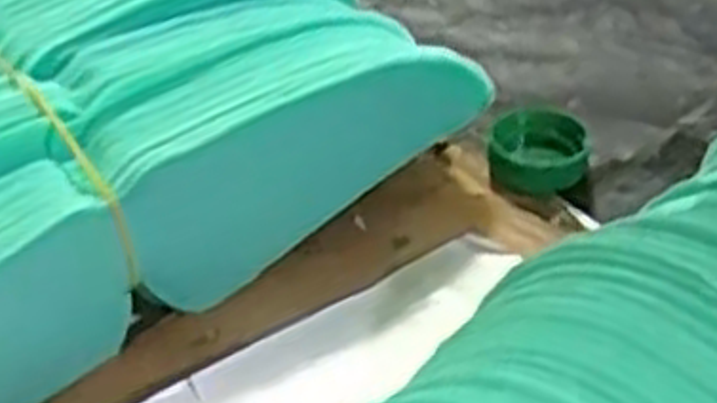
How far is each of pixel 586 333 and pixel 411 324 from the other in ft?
0.229

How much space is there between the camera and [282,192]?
0.384 metres

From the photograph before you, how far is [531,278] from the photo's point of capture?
1.161 feet

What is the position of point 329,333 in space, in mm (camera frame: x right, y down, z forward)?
(-8, 38, 384)

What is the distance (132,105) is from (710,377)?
0.171m

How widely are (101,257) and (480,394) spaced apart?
10.6 cm

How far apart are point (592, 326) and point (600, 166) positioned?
0.368 ft

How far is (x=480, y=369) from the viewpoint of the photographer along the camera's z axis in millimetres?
341

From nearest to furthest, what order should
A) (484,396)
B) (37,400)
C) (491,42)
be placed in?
(484,396), (37,400), (491,42)

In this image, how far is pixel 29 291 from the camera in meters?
0.341

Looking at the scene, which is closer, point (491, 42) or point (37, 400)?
point (37, 400)

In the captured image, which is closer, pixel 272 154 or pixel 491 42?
pixel 272 154

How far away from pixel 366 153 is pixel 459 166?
0.053m

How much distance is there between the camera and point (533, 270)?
354 mm

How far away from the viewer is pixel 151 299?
1.248ft

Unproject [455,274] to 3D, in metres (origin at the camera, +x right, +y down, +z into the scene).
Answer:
(0.029, 0.022, 0.404)

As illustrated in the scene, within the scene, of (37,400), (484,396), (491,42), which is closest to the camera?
(484,396)

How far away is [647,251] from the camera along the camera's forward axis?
34.1 centimetres

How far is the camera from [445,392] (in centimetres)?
33.9

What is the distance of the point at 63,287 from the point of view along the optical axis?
0.349 meters

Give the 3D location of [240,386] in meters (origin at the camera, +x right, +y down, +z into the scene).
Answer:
(-0.033, 0.051, 0.368)

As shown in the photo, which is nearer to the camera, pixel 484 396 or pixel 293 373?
pixel 484 396

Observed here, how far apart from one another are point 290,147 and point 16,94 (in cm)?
7.9
